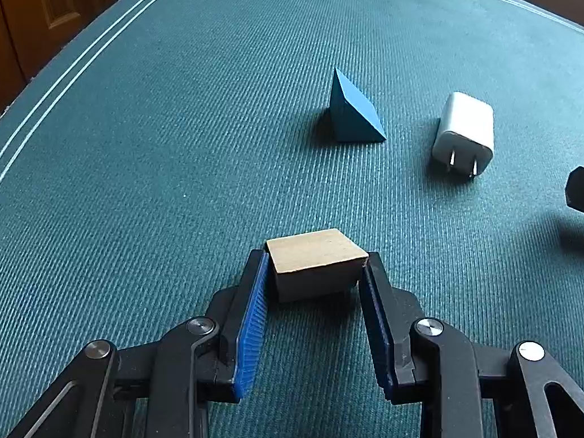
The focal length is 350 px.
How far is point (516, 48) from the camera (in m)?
0.297
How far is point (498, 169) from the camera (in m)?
0.179
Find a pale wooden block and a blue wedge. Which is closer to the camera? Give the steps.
Pale wooden block: pixel (316, 259), depth ~ 11.6 cm
Blue wedge: pixel (352, 113), depth ~ 16.4 cm
Compare the depths: 11.6 < 16.4
Closer: pale wooden block
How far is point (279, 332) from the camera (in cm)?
11.3
